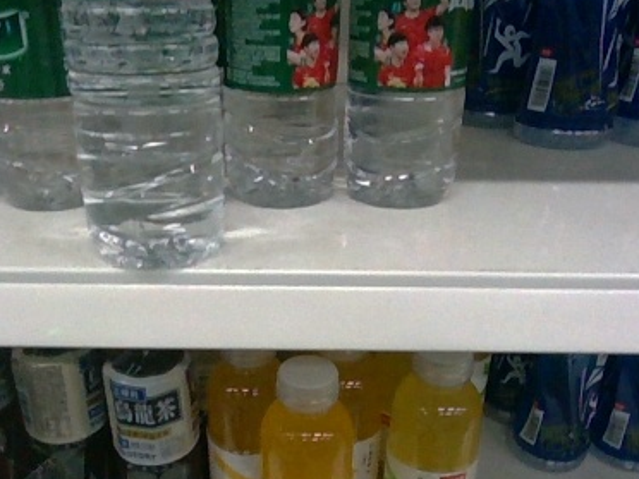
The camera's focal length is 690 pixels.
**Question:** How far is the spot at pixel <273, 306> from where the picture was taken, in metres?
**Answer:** 0.298 metres.

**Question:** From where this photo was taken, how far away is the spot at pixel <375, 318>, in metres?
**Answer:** 0.300 metres.

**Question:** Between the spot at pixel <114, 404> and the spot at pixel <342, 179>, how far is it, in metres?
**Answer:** 0.215 metres.

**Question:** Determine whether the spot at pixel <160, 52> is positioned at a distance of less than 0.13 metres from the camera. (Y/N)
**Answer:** N.

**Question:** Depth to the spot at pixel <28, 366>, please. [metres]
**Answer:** 0.459 metres.

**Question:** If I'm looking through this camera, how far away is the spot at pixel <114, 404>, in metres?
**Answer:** 0.452 metres.

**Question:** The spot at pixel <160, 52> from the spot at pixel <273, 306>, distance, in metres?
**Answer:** 0.112 metres.

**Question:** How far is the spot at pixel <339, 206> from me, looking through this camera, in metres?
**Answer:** 0.387 metres.

